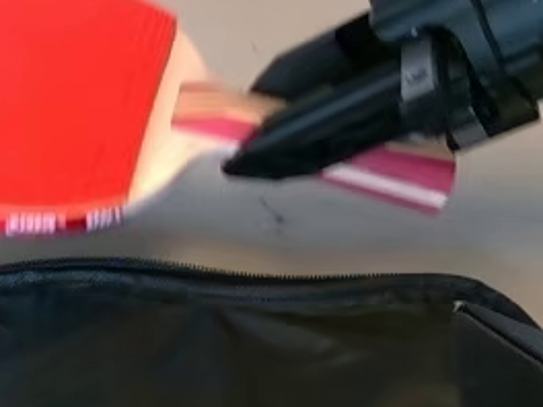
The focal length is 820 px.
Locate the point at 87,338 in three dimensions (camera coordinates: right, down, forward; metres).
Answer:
(-0.066, 0.049, 0.285)

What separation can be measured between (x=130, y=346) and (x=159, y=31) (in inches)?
5.39

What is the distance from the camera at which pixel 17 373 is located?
0.273 metres

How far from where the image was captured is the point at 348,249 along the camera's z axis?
33.8cm

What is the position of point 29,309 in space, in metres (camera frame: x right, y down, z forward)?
(-0.090, 0.039, 0.291)

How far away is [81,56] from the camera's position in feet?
1.058

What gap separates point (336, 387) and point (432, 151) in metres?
0.087

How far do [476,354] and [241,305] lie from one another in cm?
18.2

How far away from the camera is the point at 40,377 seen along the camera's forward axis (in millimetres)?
272

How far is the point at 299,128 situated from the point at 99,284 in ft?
0.312

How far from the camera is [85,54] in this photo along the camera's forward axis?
1.063ft

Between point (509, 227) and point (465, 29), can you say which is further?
point (509, 227)

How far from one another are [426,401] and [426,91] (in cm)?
10.1

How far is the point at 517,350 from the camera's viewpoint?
0.111m

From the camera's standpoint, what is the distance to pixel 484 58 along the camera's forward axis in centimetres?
25.6

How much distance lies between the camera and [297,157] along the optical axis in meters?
0.283

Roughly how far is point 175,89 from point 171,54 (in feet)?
0.080

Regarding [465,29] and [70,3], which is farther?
[70,3]

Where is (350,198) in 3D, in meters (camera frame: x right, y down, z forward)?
(0.033, -0.002, 0.362)

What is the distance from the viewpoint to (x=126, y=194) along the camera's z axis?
0.268 m
